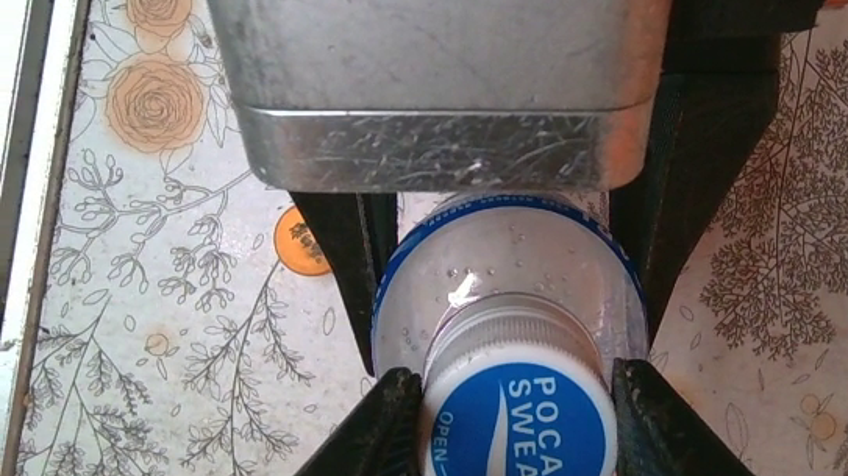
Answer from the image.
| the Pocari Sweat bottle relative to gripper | Left: 0.0 inches / up: 0.4 inches / forward: 0.4 inches |
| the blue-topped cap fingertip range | 0.3 inches |
